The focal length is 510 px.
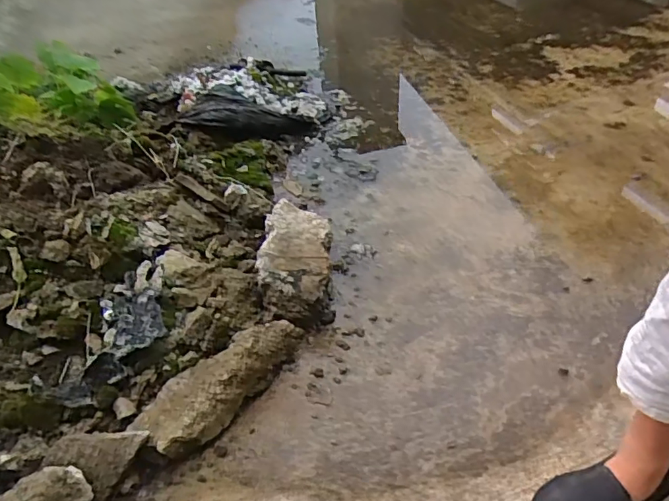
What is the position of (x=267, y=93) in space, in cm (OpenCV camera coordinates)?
(-19.7, -46.3, 149.0)

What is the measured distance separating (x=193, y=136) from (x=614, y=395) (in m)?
1.116

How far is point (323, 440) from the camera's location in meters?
0.798

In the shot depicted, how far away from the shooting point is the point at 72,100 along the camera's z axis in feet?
4.005

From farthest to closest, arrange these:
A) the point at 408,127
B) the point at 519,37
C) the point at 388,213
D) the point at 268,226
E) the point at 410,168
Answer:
the point at 519,37 > the point at 408,127 > the point at 410,168 > the point at 388,213 > the point at 268,226

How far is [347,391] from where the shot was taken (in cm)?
85.8

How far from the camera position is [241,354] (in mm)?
816

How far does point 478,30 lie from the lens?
2.283 m

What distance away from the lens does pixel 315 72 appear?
184.2 cm

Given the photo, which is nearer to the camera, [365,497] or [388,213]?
[365,497]

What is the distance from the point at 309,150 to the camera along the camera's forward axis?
4.760 ft

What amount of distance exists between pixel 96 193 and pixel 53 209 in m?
0.091

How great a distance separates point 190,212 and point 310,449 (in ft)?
1.748

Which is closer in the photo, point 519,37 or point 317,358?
point 317,358

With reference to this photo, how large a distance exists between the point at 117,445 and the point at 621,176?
4.113ft

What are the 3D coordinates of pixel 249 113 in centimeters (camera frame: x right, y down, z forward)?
(-23.6, -38.1, 140.2)

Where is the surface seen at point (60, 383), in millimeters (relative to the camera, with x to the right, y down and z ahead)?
(-442, 215, 817)

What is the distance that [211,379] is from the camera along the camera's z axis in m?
0.794

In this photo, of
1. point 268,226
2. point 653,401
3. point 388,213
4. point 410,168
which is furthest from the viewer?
point 410,168

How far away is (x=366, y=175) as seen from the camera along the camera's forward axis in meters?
1.339

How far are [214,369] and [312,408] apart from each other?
0.173 metres

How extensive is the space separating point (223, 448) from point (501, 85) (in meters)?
1.533

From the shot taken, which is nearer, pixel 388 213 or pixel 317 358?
pixel 317 358
